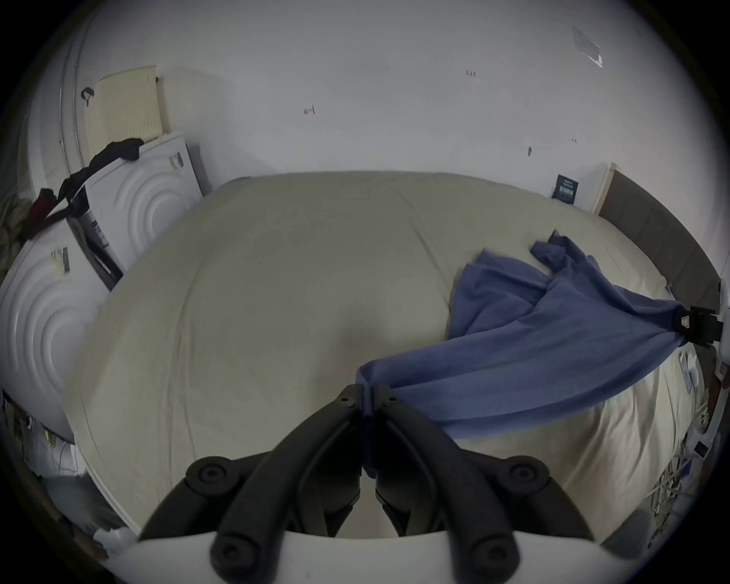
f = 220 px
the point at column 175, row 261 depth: 37.9 centimetres
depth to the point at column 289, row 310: 28.0 centimetres
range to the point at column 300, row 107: 64.2 centimetres
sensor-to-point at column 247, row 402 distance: 19.4 centimetres
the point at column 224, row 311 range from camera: 28.0 centimetres
